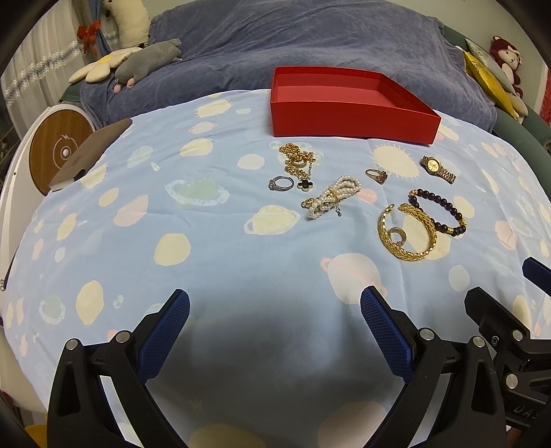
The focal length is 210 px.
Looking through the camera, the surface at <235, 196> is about 19.3 cm away.
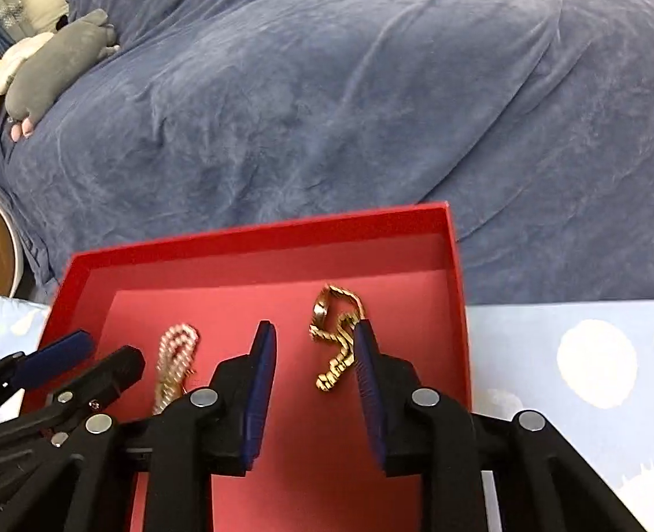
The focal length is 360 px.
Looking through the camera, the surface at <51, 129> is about 63.2 cm away.
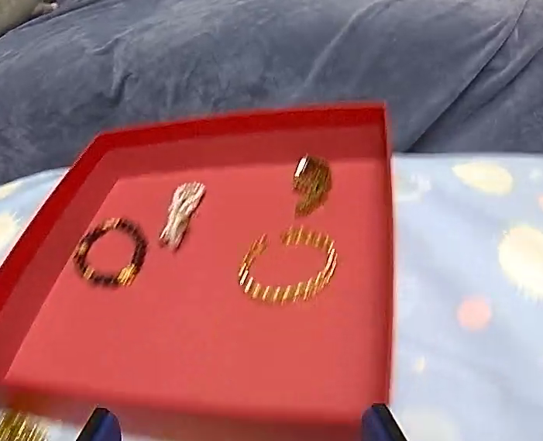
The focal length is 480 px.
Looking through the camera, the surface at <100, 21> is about 91.1 cm away.
